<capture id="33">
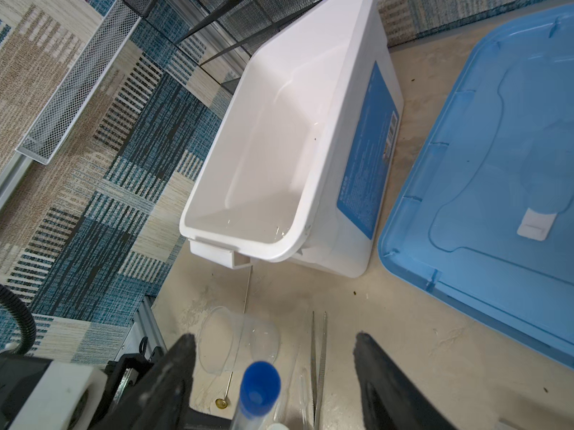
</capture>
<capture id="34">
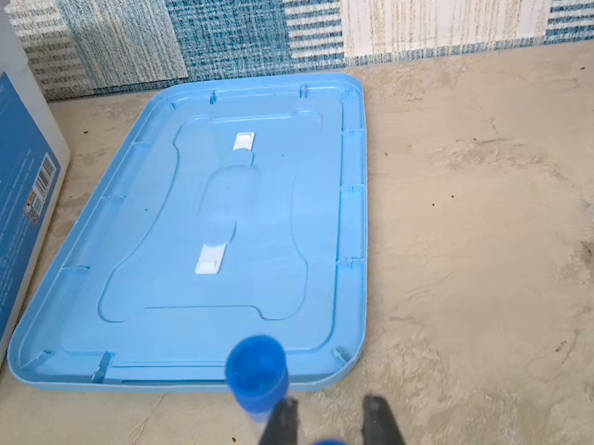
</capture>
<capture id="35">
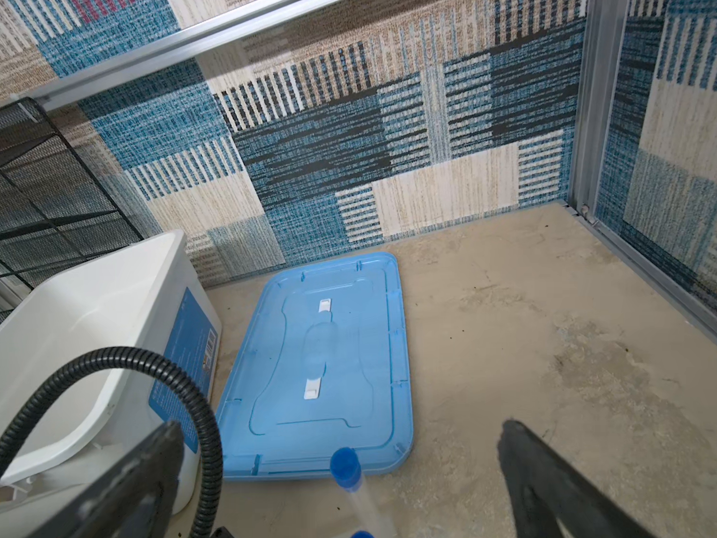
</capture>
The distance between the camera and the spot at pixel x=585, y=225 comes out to 53 cm.
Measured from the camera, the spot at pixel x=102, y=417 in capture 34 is 30 cm away.
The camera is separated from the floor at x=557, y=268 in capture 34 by 31 cm.
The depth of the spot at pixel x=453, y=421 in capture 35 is 35 cm.
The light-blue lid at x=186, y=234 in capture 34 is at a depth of 38 cm.
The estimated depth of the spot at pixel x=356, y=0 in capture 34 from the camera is 51 cm.
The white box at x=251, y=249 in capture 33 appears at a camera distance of 22 cm.
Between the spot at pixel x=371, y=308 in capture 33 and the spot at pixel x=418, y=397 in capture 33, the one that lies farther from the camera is the spot at pixel x=371, y=308 in capture 33.
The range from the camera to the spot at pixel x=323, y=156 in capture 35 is 56 cm.
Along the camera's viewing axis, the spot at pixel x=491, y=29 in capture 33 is 34 cm out.
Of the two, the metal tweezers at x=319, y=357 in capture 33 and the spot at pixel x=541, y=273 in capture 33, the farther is the metal tweezers at x=319, y=357 in capture 33.
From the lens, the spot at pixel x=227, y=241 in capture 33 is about 25 cm away.
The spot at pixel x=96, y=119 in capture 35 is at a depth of 51 cm.
